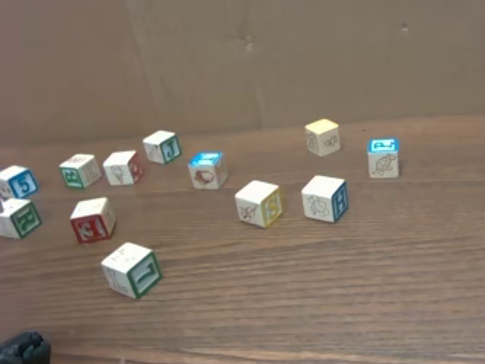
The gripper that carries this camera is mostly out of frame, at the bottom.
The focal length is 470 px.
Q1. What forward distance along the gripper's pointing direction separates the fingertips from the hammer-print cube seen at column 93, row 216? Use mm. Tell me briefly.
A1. Around 319 mm to go.

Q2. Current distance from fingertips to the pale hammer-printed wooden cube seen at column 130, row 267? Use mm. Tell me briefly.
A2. roughly 300 mm

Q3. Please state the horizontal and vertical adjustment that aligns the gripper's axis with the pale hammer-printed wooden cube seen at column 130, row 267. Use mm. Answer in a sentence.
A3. It's 132 mm to the left and 137 mm down in the gripper's frame.

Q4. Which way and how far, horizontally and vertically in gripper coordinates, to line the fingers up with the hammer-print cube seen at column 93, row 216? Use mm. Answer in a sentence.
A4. The sideways and vertical offset from the gripper's axis to the hammer-print cube seen at column 93, row 216 is 196 mm to the left and 139 mm down.

